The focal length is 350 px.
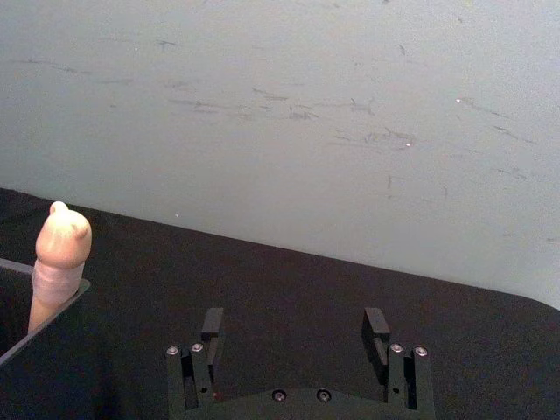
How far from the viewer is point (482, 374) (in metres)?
0.30

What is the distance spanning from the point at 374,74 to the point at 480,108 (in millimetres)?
111

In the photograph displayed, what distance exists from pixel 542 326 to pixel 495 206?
136 mm

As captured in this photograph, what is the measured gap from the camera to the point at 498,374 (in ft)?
1.00

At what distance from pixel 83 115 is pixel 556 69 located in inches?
20.07

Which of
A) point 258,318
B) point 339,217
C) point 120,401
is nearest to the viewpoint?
point 120,401

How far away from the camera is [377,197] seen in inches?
15.56

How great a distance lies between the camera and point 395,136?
36.6cm

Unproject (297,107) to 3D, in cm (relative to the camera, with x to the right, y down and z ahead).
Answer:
(2.2, -11.2, 37.3)

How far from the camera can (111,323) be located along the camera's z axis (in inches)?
11.80

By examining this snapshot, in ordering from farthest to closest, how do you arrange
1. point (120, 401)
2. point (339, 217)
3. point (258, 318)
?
point (339, 217) → point (258, 318) → point (120, 401)

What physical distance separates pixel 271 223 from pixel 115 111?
0.765 ft

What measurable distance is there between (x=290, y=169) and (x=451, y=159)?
0.17 m

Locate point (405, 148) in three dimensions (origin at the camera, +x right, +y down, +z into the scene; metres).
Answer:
(0.137, -0.067, 0.369)

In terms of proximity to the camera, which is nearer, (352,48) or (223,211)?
(352,48)

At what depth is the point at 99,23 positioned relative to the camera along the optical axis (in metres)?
0.38

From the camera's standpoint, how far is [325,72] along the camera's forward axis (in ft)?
1.16

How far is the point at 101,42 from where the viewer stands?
0.38 meters

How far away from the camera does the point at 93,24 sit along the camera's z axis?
37.8 cm

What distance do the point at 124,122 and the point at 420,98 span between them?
1.108ft

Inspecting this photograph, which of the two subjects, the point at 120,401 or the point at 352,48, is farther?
the point at 352,48

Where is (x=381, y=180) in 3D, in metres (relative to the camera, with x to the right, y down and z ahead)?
(0.116, -0.033, 0.387)

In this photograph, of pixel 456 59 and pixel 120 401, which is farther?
pixel 456 59
